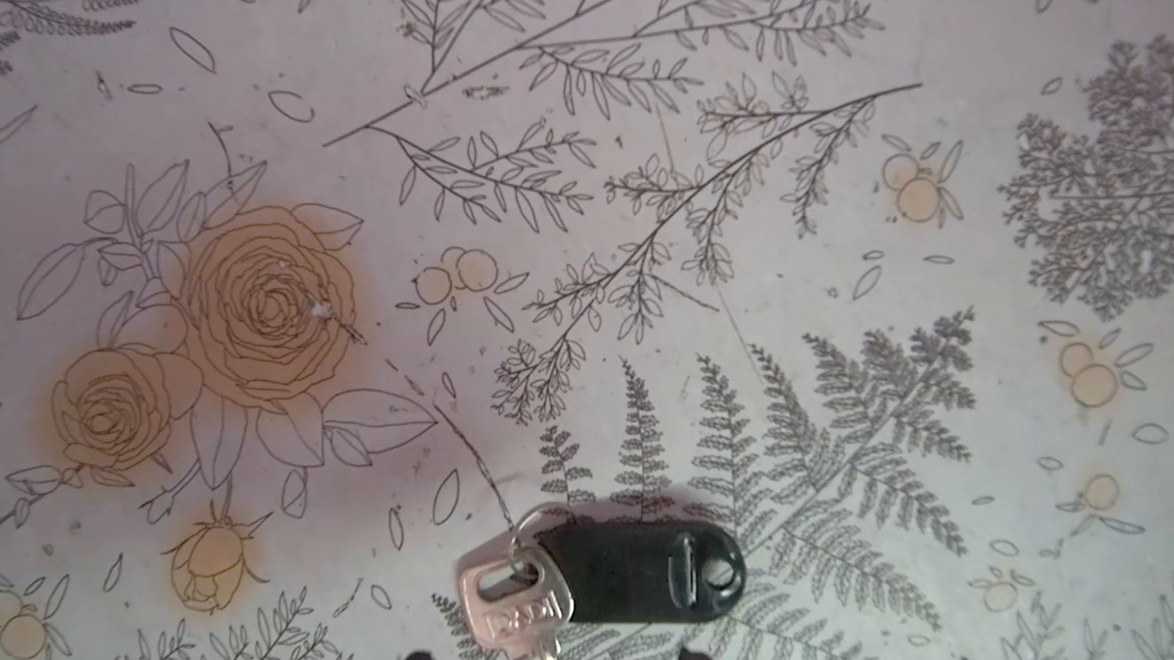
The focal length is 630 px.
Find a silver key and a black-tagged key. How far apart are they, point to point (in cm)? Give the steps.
Silver key: at (516, 624), depth ≈ 14.6 cm
Black-tagged key: at (641, 570), depth ≈ 14.2 cm
Gap across the image ≈ 3.1 cm
Depth gap = 14.6 - 14.2 = 0.4 cm
Total distance = sqrt(gap across the image^2 + depth gap^2) = sqrt(3.1^2 + 0.4^2) = 3.1 cm
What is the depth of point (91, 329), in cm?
14.4
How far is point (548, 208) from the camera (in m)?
0.15
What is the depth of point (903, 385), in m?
0.15
